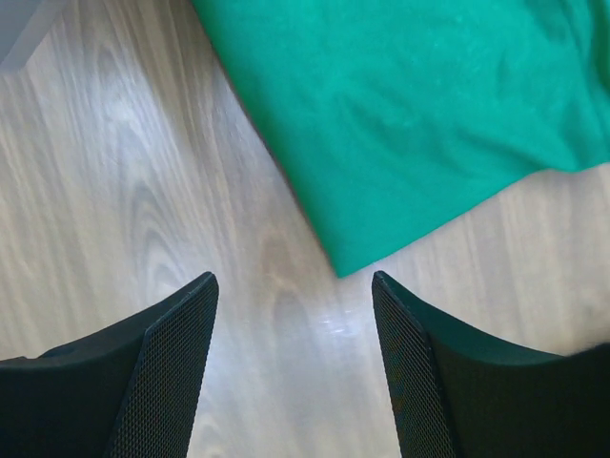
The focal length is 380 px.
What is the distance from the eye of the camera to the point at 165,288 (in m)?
0.23

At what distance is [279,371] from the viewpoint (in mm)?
239

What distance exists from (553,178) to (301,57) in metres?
0.18

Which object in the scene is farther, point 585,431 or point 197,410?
point 197,410

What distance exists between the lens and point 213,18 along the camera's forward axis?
20.4 centimetres

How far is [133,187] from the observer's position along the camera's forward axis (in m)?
0.22

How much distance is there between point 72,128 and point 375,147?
0.18 metres

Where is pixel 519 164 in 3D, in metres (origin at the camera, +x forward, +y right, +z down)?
(0.233, 0.133, -0.042)

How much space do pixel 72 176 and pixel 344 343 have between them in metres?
0.20

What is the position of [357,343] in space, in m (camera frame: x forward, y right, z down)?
(0.241, 0.032, 0.073)

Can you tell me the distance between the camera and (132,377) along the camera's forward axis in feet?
0.26

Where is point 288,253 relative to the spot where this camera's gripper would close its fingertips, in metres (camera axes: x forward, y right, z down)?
(0.085, -0.006, -0.006)

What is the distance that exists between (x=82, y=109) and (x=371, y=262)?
0.20m

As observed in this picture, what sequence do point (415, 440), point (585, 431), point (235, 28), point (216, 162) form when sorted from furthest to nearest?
point (216, 162) > point (235, 28) > point (415, 440) > point (585, 431)

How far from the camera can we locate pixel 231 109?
0.739 ft

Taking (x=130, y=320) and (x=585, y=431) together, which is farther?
(x=130, y=320)

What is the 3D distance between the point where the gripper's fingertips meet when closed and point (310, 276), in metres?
0.09

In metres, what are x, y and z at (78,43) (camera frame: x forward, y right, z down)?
(0.216, -0.134, -0.109)

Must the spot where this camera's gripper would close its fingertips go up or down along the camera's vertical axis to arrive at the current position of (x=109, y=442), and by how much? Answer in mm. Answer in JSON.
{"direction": "down", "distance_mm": 21}

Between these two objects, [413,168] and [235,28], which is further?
[413,168]

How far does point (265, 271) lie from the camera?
0.766 ft

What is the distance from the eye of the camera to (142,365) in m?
0.08

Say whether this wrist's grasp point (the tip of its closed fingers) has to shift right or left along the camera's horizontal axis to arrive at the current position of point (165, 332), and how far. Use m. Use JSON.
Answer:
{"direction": "left", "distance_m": 0.031}

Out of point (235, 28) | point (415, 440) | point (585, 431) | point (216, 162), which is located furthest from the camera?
point (216, 162)

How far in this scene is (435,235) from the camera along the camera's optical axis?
240 mm

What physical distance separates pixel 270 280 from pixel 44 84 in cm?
17.6

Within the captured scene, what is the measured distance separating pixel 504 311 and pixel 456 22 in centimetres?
18.3
